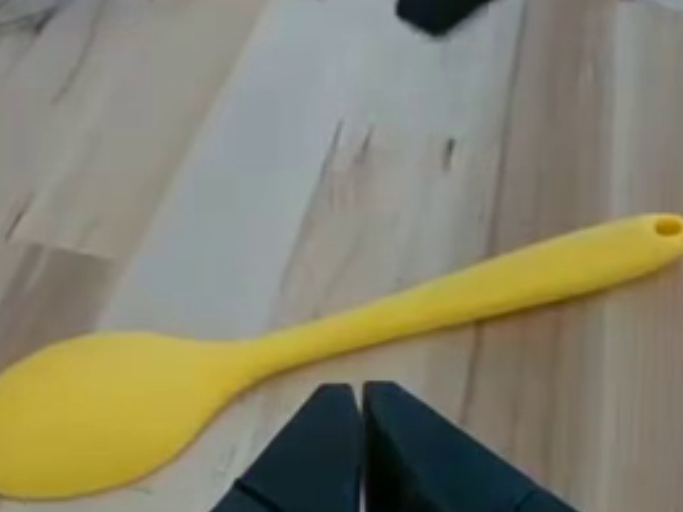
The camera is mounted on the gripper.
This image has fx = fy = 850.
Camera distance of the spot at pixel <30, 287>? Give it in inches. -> From where the picture was taken, the spot at pixel <30, 287> is about 9.1 inches away.
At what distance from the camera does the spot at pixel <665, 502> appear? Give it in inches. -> The distance between the lens and the spot at pixel <665, 502> is 7.7 inches.
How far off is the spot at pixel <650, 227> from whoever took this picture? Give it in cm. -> From where the picture was taken, the spot at pixel <650, 227> is about 24.5 centimetres away.
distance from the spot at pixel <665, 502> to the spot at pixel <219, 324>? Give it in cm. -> Taking depth into account, the spot at pixel <665, 502> and the spot at pixel <219, 324> are 11.7 centimetres apart.
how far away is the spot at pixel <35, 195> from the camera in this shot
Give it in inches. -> The range from the camera to the spot at pixel <35, 195> is 10.1 inches.
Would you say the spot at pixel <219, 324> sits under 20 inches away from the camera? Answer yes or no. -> Yes
